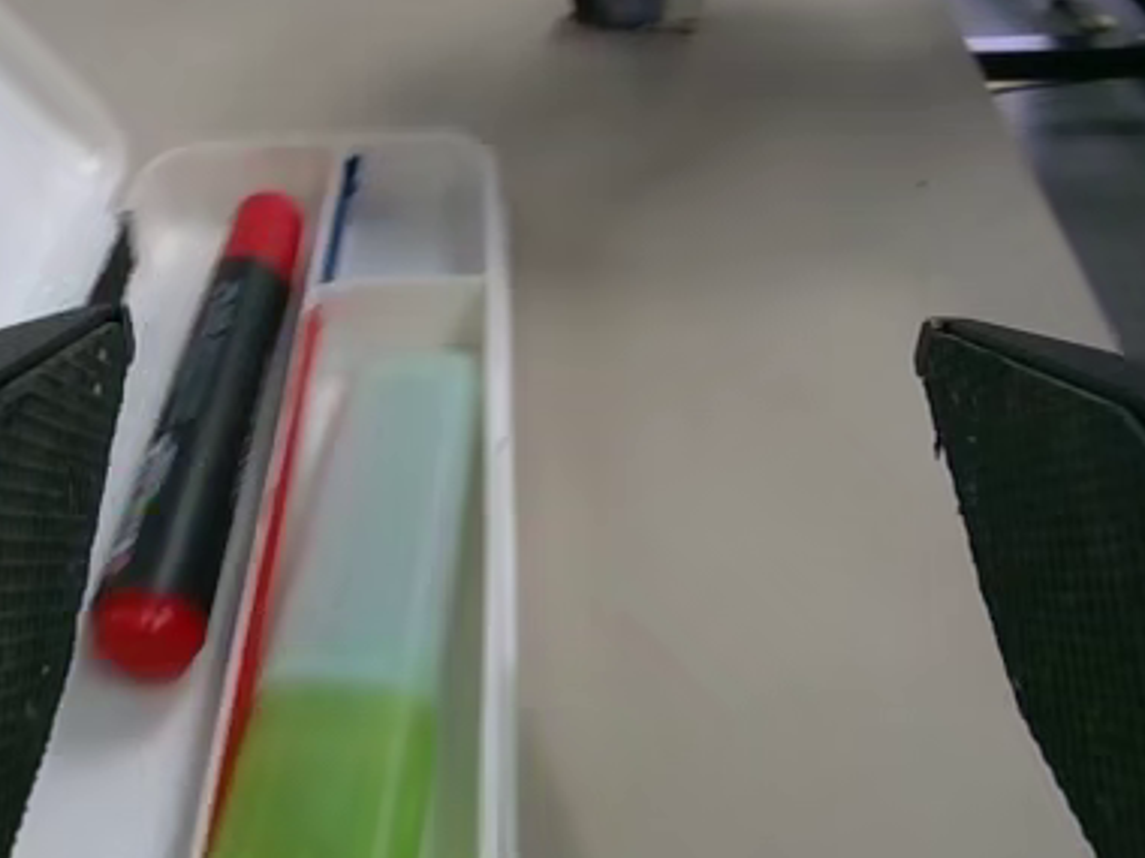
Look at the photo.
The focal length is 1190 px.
Operator: I'd like the distance from the camera to the slim red-ended marker at (164, 561). [centimeters] Answer in JSON.
Robot: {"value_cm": 17.5}
Operator: I need the width of the slim red-ended marker at (164, 561). [centimeters] Answer in JSON.
Robot: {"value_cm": 1.6}
